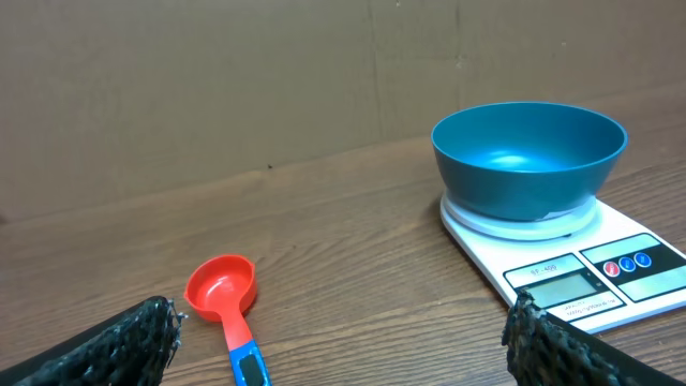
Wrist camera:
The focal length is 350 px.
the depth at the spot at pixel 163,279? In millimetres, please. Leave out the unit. 387
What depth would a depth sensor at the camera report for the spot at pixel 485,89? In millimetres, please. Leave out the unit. 616
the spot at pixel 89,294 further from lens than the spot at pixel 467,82 Nope
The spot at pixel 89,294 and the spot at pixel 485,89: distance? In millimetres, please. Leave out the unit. 654
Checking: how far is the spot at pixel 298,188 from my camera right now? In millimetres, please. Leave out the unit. 525
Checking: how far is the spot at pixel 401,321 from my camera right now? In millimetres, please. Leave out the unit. 292
